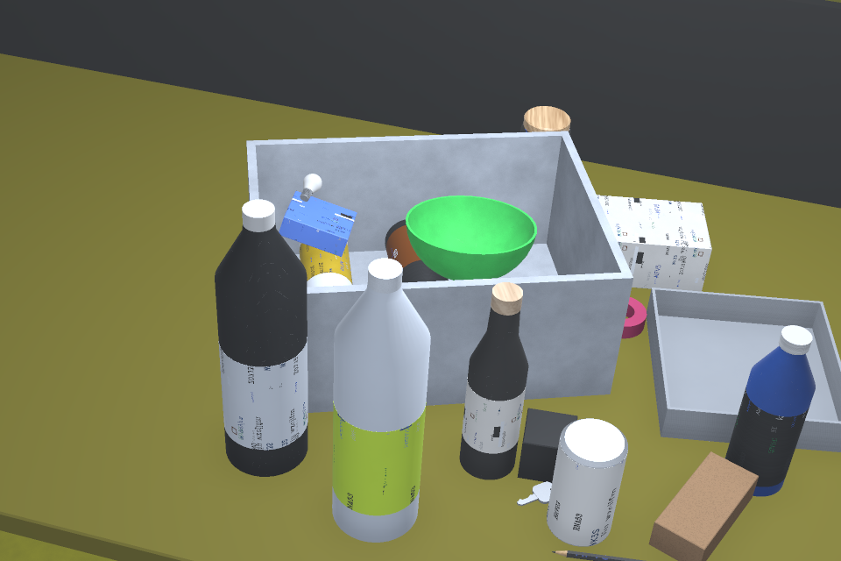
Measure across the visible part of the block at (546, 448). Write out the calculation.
Actual size ≈ 7.3 cm
Endpoints: (542, 480), (552, 412)
Size in pixels = √((552 - 542)² + (480 - 412)²) = 69 px
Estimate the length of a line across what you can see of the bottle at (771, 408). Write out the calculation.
Actual size ≈ 6.4 cm
Endpoints: (742, 399), (804, 420)
Size in pixels = √((804 - 742)² + (420 - 399)²) = 65 px
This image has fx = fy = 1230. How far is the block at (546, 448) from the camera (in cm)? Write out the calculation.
Distance from the camera = focal length × actual size / size in pixels = 1230 × 7.3 / 69 = 130.1 cm
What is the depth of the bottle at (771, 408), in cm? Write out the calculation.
Distance from the camera = focal length × actual size / size in pixels = 1230 × 6.4 / 65 = 121.1 cm
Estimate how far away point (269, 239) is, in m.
1.14
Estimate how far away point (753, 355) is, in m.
1.48
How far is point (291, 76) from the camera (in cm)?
190.7
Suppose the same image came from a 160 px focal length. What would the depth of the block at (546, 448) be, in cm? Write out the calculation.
Distance from the camera = focal length × actual size / size in pixels = 160 × 7.3 / 69 = 16.9 cm
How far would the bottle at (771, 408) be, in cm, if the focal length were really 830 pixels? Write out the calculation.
Distance from the camera = focal length × actual size / size in pixels = 830 × 6.4 / 65 = 81.7 cm
